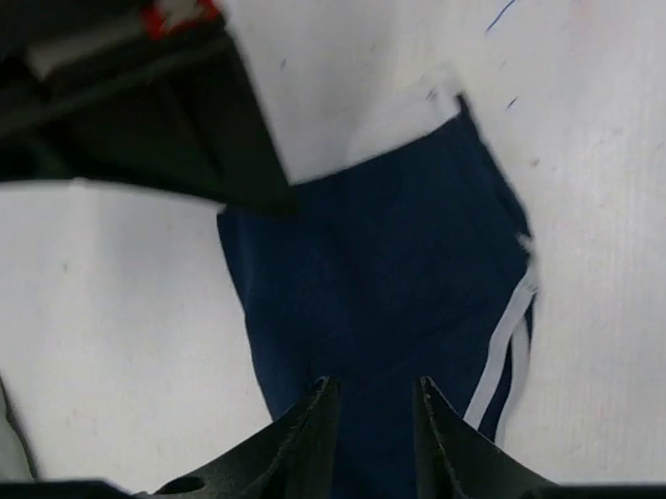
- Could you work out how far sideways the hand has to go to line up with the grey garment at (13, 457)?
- left by 21.6 cm
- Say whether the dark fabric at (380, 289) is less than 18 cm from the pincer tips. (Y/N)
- Y
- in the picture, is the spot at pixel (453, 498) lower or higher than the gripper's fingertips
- lower
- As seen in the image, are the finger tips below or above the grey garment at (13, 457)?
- above
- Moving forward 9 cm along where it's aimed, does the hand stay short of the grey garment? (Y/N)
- N
